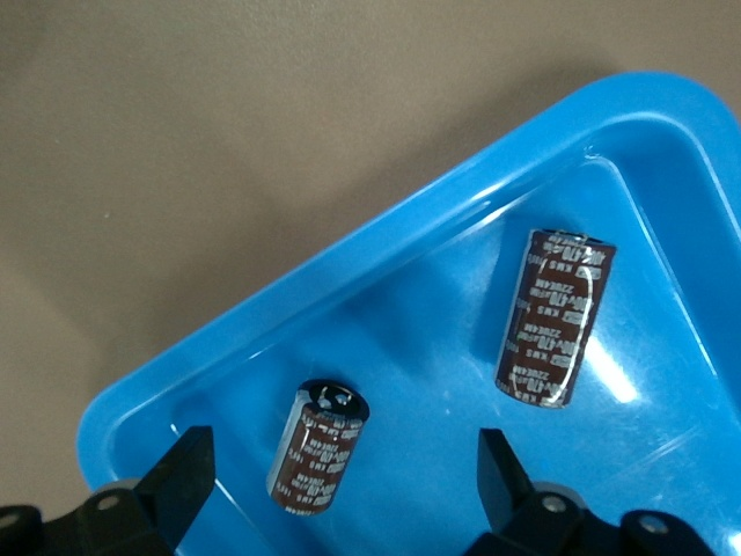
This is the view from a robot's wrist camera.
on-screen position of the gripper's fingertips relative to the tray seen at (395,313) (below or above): Below.
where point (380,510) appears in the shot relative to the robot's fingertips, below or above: Below.
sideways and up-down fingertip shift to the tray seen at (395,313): Right 1.9 centimetres; up 4.8 centimetres.
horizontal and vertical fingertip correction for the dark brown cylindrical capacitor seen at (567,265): Right 7.4 centimetres; up 6.9 centimetres.
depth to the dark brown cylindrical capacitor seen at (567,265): 14.8 centimetres.
